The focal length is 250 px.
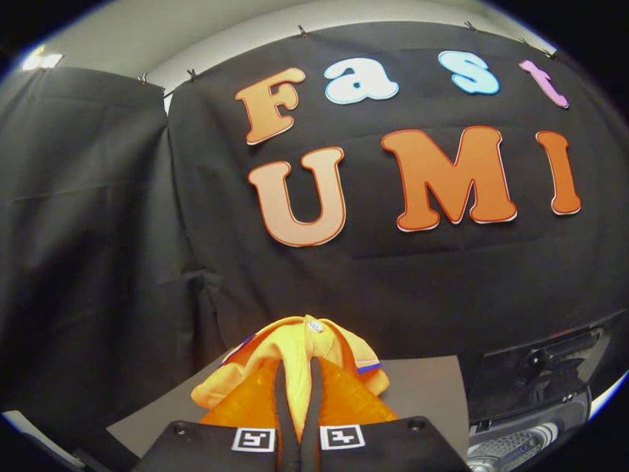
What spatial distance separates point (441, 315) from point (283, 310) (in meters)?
0.540

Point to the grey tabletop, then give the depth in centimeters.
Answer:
(422, 390), 23.7 centimeters

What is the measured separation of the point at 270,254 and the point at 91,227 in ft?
1.994

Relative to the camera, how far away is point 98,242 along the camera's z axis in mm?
541

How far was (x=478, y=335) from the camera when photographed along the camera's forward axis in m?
0.619

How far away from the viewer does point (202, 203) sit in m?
0.840

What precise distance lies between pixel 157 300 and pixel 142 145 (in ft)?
2.115

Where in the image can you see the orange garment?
(303, 348)

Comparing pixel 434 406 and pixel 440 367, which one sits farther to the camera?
pixel 440 367

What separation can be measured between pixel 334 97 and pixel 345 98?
37 millimetres

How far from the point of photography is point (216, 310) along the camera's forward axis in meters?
0.859

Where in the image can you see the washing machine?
(537, 402)

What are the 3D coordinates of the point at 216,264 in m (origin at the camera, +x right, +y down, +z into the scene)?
(-0.351, 0.112, 0.854)

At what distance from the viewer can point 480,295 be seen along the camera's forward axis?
612 millimetres

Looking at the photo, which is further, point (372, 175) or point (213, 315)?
point (213, 315)

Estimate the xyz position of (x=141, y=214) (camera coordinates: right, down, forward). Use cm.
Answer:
(-57.0, -9.9, 69.5)

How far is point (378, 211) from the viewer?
2.294 feet

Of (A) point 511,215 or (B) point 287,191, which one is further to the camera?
(B) point 287,191

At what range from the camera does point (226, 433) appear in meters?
0.053

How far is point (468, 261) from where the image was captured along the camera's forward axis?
2.034 ft
